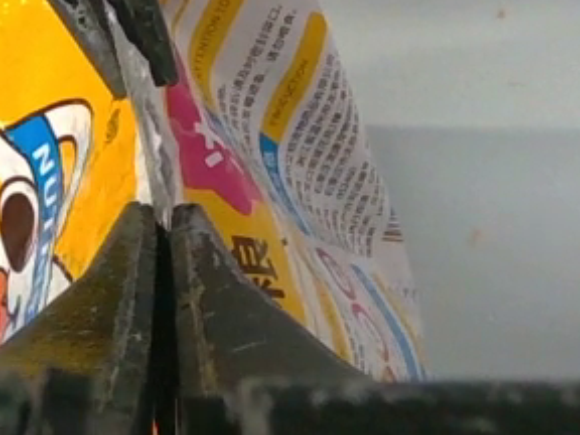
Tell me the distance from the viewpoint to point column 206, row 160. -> 0.176 m
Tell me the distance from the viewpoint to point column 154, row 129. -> 0.163 m
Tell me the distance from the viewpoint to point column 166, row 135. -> 0.166 m
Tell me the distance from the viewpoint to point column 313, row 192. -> 0.267 m
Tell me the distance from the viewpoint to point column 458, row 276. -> 0.427 m
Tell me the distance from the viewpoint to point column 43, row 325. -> 0.094 m
